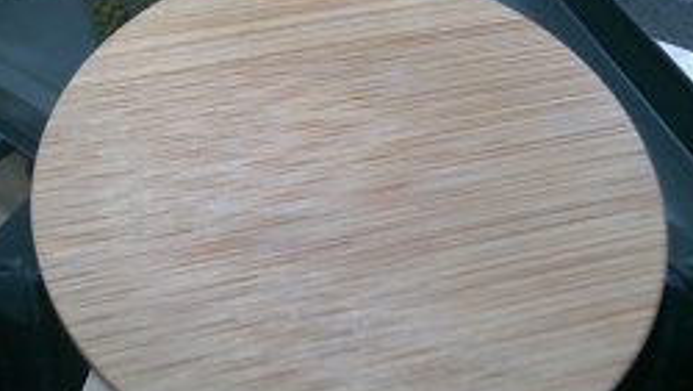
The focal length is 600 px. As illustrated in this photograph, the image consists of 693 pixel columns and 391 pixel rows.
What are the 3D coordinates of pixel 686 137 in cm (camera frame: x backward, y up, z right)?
(-21.3, 2.0, 11.1)

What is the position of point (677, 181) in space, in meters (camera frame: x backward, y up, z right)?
(-0.207, 0.005, 0.105)

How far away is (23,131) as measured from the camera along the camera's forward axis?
8.09 inches

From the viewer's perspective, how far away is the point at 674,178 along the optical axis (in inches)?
8.19

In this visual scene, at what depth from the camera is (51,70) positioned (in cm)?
22.3

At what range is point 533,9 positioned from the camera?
0.261 m

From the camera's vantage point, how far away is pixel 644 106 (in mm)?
226

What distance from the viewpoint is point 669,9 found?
1501 mm

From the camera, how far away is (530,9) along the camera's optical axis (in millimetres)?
261

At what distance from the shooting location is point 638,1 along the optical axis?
4.976 feet

